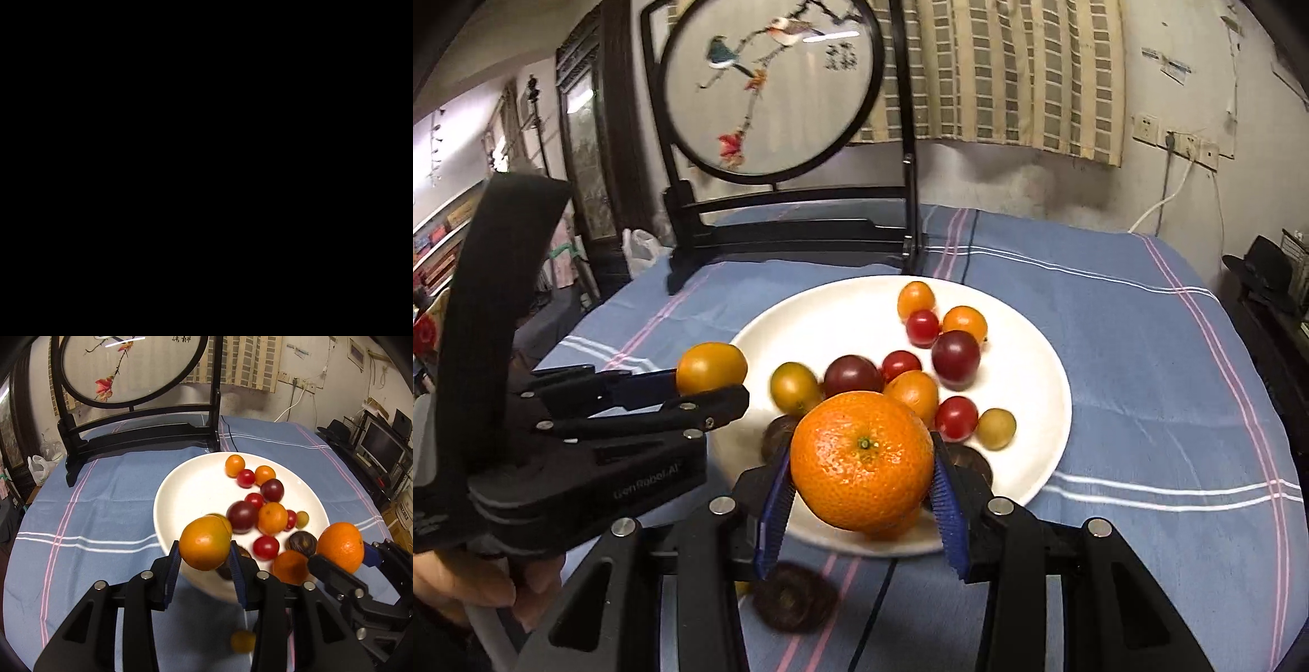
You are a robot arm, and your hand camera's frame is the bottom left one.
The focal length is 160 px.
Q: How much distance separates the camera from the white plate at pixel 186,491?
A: 23.5 cm
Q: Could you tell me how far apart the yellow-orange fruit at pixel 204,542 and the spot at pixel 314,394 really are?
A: 133.5 cm
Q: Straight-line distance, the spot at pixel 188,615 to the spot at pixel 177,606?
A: 1.5 cm
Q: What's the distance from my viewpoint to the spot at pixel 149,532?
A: 19.9 cm
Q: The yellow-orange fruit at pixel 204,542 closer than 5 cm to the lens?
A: no
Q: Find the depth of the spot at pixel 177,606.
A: 14.3 cm
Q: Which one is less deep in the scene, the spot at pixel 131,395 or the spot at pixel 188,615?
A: the spot at pixel 188,615
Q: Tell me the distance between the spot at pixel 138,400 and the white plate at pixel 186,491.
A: 20.9 cm
